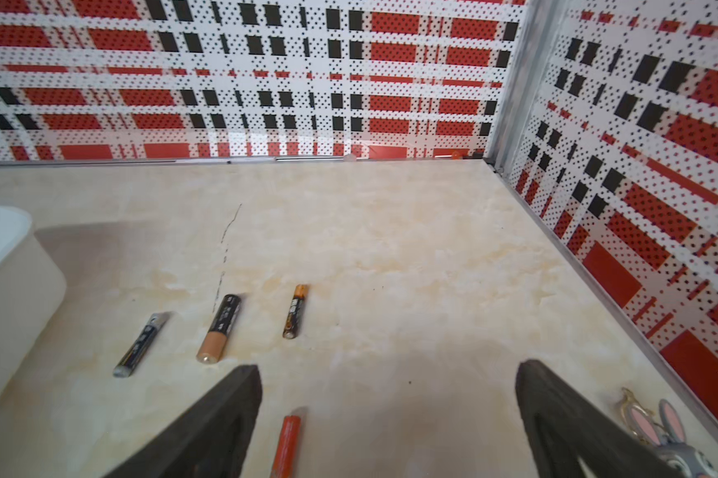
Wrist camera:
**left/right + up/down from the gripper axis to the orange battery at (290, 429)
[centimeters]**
In the end effector's frame, pointing the fingers straight at the orange battery at (290, 429) calls for a shift of 5.7 centimeters left and 8.7 centimeters down.

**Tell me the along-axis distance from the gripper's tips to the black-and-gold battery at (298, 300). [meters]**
0.121 meters in the pointing direction.

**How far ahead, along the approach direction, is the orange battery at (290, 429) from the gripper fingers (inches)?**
1.4 inches along the approach axis.

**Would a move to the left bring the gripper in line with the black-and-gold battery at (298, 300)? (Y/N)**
Y.

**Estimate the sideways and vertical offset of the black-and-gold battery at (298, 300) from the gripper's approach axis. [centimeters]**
The gripper should go 7.5 centimeters left and 6.9 centimeters down.

